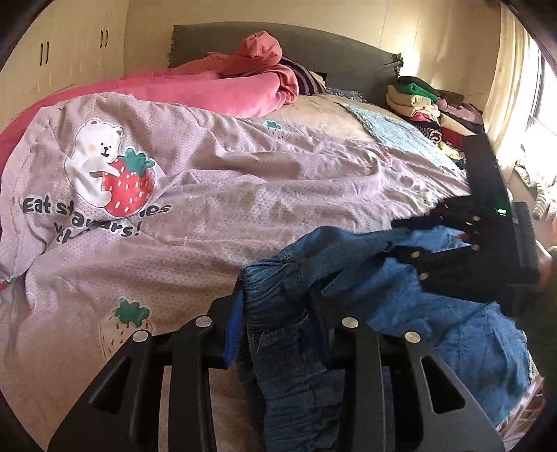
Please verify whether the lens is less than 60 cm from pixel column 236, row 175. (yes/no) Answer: Yes
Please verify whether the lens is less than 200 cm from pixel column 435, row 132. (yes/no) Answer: Yes
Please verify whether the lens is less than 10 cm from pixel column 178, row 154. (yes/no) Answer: No
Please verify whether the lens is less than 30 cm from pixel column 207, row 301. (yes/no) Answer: Yes
